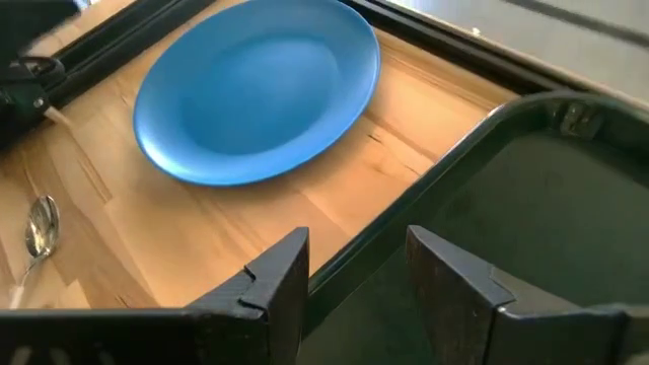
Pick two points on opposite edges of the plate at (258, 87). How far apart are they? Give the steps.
Physical size ≈ 24.1 cm
Edge pixels: (140, 148), (373, 32)
Size in pixels = √((373 − 140)² + (148 − 32)²) = 260 px
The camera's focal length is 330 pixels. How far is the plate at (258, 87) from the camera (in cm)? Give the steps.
Distance = focal length × physical size / size in pixels = 330 × 24.1 / 260 = 30.6 cm
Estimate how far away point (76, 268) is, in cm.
27.2
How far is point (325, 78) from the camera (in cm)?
32.4
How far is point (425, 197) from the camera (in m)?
0.231
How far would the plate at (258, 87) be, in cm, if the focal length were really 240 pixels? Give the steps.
Distance = focal length × physical size / size in pixels = 240 × 24.1 / 260 = 22.2 cm
